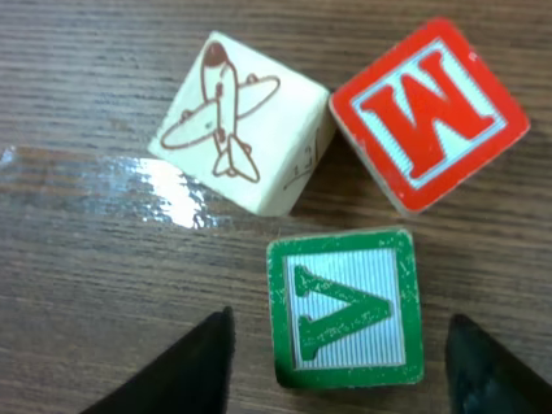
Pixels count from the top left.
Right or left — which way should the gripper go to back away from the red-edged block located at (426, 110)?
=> Left.
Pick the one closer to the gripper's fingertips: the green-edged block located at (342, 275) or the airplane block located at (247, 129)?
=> The green-edged block.
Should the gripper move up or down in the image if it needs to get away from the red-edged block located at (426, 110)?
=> Down.
